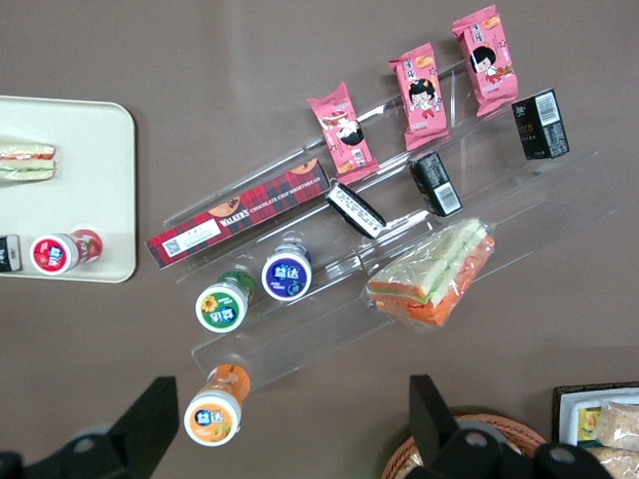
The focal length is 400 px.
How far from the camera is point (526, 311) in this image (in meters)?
0.616

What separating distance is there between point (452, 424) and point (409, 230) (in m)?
0.502

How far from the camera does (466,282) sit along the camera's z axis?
1.282ft

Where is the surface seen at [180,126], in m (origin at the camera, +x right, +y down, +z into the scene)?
(-0.203, -0.164, 0.578)

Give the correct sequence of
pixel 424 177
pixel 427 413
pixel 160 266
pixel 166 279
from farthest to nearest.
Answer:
pixel 166 279 → pixel 160 266 → pixel 424 177 → pixel 427 413

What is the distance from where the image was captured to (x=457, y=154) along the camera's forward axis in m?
0.578

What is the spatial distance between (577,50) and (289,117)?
0.422 meters

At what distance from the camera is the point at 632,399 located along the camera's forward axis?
58.6 cm

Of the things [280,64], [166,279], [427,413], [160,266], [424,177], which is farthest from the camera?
[166,279]

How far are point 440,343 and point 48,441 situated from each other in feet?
2.190

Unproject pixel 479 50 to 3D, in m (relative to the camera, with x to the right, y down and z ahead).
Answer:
(0.202, -0.238, 0.496)

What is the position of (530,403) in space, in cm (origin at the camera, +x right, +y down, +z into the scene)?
(34.7, 26.9, 63.9)

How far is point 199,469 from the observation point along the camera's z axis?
66.2 centimetres

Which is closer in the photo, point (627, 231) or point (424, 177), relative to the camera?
point (424, 177)

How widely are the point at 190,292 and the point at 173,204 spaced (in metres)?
0.137

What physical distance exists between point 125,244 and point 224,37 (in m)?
0.336

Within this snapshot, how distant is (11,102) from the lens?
1.871ft

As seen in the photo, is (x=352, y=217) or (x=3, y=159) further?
(x=3, y=159)

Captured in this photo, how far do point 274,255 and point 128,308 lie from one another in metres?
0.324

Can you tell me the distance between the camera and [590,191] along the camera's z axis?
58.5 centimetres

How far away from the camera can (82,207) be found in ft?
1.946

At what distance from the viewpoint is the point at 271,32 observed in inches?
21.99

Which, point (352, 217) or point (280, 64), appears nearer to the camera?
point (352, 217)
